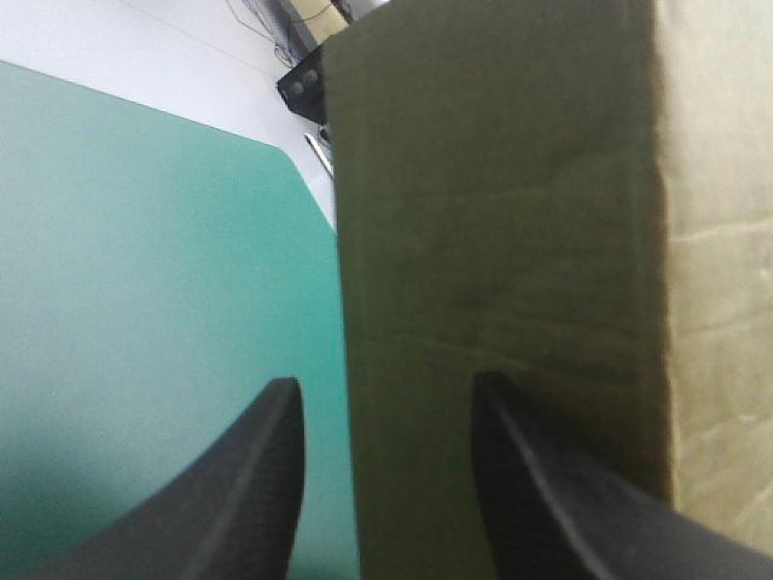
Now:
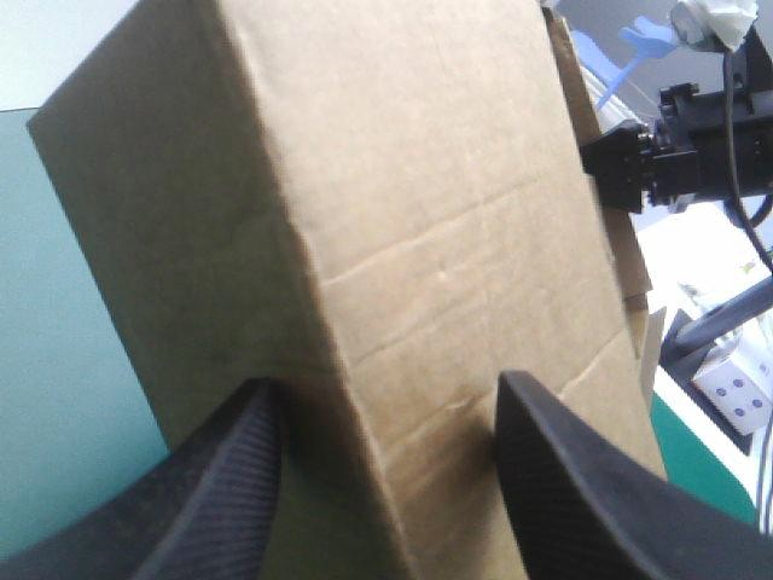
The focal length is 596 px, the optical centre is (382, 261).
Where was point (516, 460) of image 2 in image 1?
on the gripper
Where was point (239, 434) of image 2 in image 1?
on the gripper
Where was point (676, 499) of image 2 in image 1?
on the gripper
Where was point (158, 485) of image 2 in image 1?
on the gripper
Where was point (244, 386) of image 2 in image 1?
on the gripper
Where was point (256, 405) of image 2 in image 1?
on the gripper
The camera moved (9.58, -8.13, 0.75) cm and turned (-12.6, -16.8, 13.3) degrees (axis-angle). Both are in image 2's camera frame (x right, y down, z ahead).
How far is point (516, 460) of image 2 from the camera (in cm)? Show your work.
Match in image 1: it moves with the camera, so can't triangulate
Depth by eye ≈ 10.5 cm
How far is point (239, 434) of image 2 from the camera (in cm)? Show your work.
Match in image 1: it moves with the camera, so can't triangulate
Depth by eye ≈ 9.3 cm
